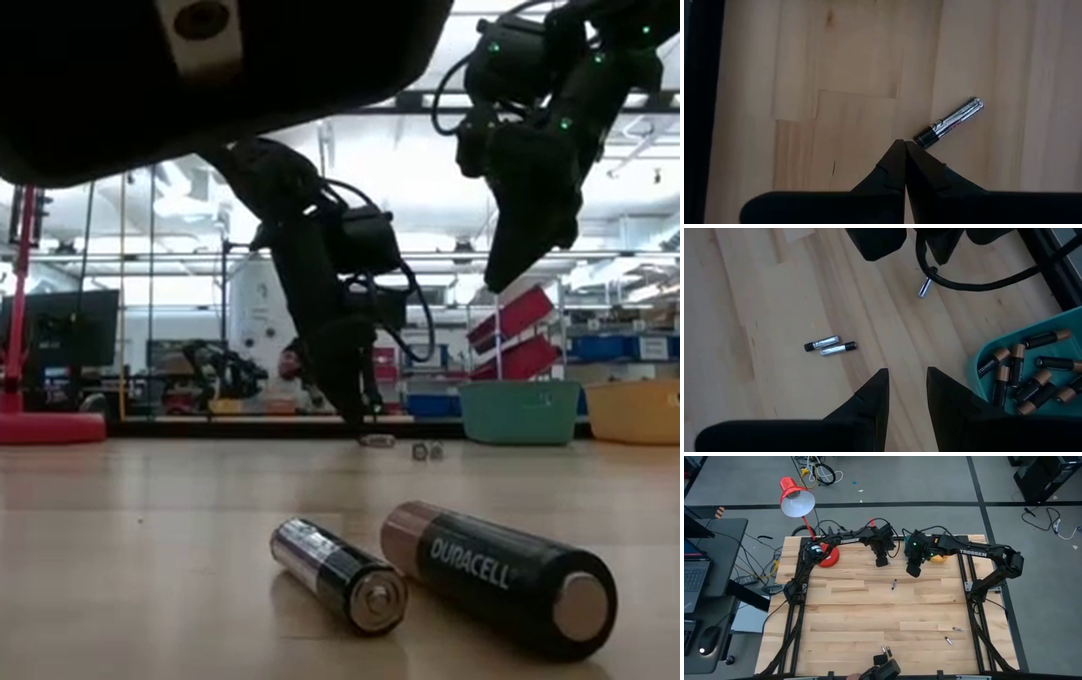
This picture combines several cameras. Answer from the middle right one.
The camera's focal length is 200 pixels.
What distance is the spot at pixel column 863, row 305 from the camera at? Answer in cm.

26.0 centimeters

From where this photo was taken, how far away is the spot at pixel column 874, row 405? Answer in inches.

2.6 inches

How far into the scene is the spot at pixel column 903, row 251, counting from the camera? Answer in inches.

10.6 inches

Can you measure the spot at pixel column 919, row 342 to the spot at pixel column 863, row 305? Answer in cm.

8.5 centimeters

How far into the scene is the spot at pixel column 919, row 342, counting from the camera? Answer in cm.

24.9 centimeters

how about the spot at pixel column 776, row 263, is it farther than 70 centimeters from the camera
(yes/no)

no

